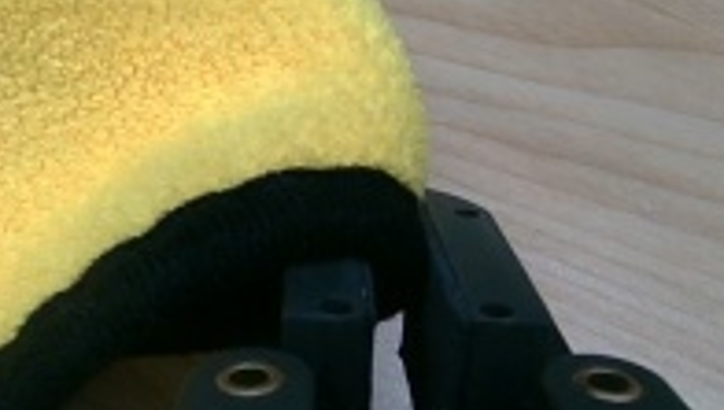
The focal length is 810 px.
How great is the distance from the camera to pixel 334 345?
0.075 meters

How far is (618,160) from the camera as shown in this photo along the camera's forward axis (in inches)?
6.23

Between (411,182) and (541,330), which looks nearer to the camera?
(541,330)

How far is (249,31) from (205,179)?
20 mm

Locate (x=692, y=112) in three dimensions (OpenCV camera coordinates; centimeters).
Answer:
(6.7, -1.9, 16.7)

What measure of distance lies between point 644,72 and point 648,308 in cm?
5.8

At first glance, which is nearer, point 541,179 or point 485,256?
point 485,256

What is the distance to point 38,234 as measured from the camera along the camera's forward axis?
0.308ft

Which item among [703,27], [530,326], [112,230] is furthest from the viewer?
[703,27]

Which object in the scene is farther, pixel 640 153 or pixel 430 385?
pixel 640 153

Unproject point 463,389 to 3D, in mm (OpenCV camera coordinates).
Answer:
(9, 17, 74)

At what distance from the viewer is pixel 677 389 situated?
131 millimetres

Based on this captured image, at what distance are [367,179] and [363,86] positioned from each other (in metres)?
0.012

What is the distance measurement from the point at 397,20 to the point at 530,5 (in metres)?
0.031

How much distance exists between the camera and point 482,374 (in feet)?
0.243

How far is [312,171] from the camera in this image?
0.097 metres

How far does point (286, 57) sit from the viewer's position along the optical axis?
3.96 inches

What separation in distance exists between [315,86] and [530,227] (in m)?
0.063

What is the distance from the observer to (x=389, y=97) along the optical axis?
10.2 cm

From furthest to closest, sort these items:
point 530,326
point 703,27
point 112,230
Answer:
1. point 703,27
2. point 112,230
3. point 530,326

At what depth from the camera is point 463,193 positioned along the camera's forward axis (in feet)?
0.494

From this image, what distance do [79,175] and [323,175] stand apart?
3.0cm

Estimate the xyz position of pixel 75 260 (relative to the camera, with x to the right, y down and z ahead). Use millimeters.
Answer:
(-34, 7, 93)
